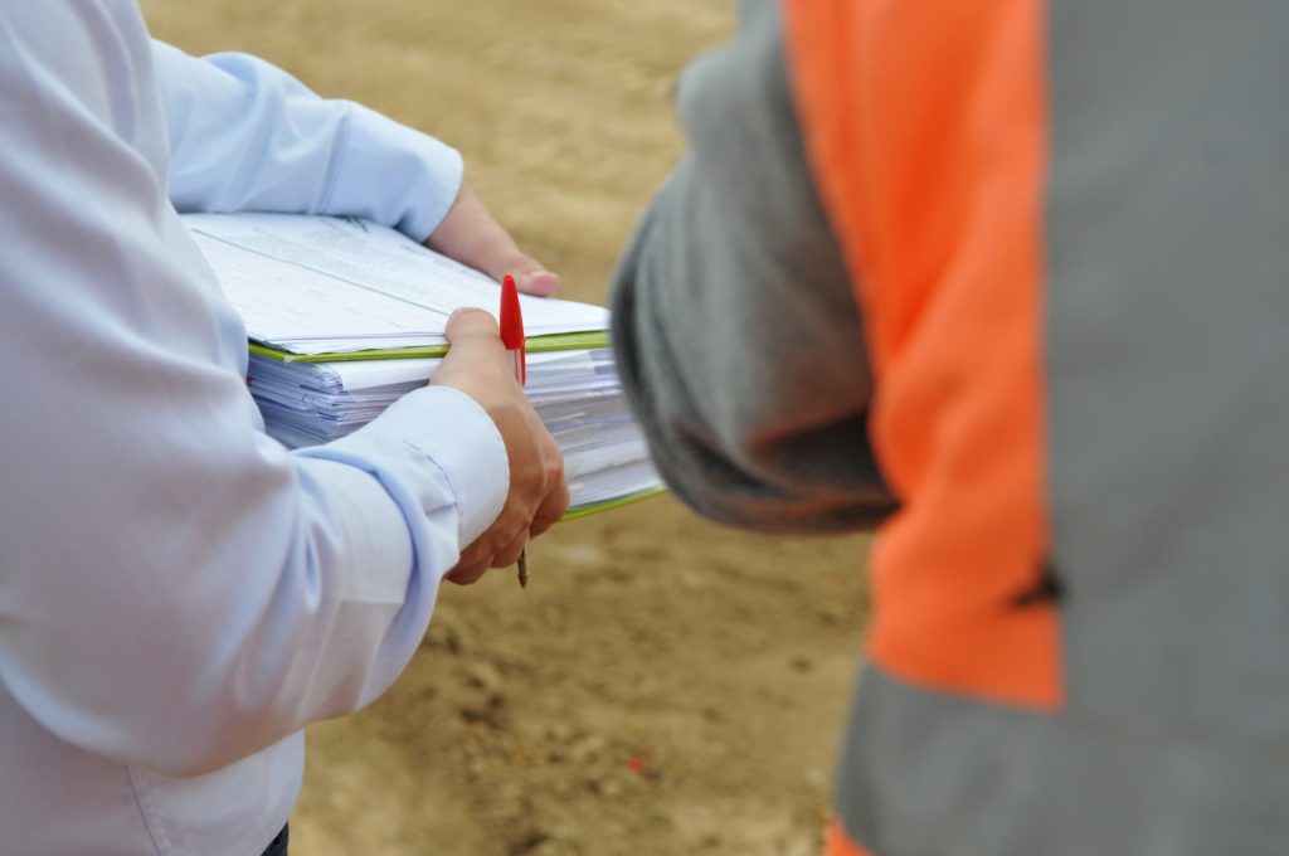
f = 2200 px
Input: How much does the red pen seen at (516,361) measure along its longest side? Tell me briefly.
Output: Best guess, 145 millimetres.
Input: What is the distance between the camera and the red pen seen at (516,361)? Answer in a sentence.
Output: It's 1022 millimetres away.
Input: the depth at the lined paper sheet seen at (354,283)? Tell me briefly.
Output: 1054 millimetres from the camera.
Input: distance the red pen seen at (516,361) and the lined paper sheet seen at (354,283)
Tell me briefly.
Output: Around 94 millimetres, point to point.
